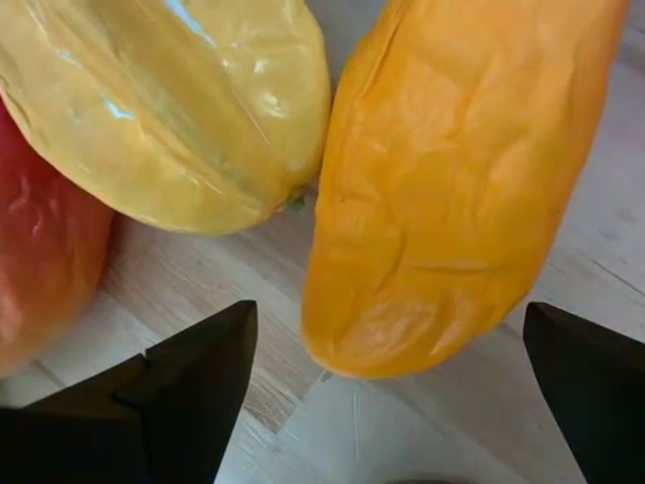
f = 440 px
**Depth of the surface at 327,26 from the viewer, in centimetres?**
roughly 13.6 centimetres

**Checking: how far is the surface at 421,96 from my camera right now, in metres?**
roughly 0.074 metres

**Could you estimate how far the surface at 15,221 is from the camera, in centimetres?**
roughly 12.6 centimetres

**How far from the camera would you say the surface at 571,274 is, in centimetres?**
roughly 12.1 centimetres

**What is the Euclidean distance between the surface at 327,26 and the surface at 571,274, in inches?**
roughly 4.1 inches

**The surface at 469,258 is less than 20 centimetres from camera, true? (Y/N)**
Y

